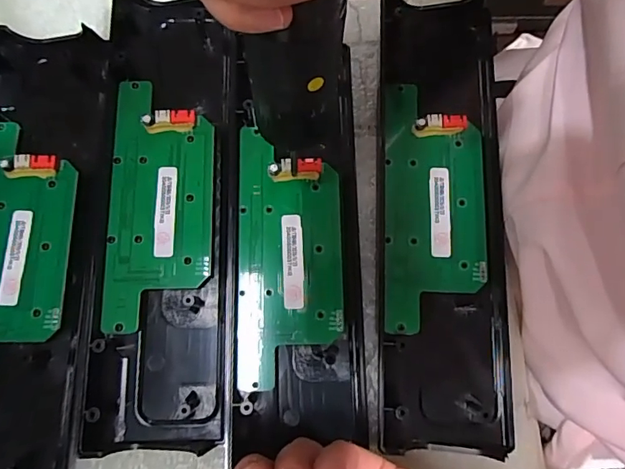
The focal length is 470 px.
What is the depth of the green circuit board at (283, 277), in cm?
24.7
